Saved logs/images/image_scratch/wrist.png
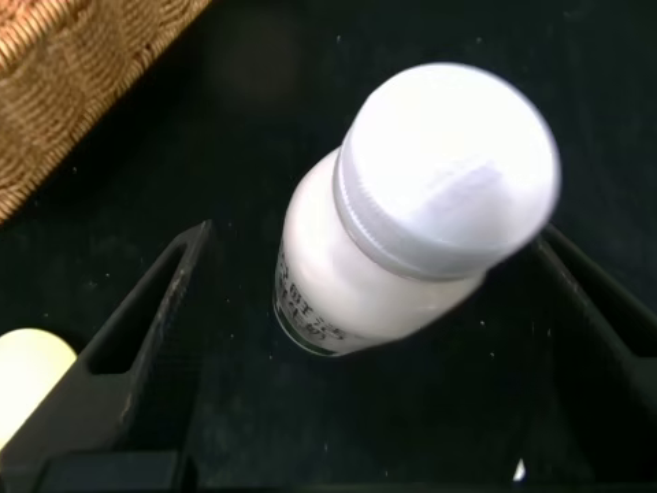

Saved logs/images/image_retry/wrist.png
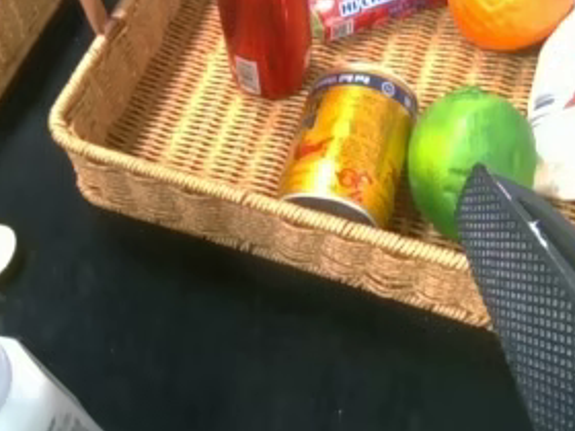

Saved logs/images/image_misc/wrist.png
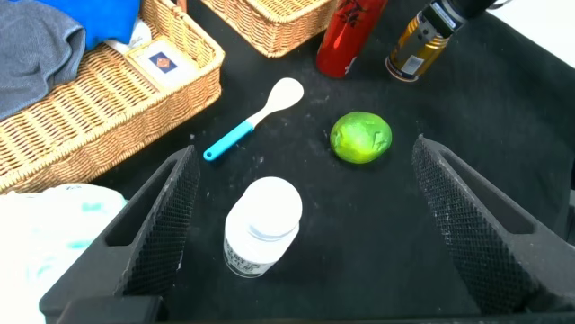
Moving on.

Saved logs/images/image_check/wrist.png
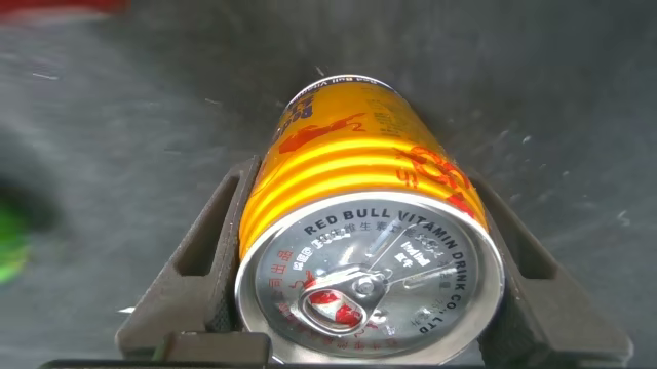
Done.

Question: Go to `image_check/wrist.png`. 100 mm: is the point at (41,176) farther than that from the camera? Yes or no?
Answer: yes

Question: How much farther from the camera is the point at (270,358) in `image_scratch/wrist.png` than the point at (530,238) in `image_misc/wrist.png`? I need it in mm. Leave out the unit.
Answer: 127

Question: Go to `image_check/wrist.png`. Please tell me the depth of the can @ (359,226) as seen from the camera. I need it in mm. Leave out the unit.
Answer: 71

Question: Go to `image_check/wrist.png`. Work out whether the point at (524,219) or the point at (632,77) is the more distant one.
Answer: point at (524,219)

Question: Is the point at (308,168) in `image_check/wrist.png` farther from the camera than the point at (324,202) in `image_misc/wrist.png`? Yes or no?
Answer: no

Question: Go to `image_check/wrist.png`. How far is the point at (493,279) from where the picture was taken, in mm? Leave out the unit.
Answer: 75

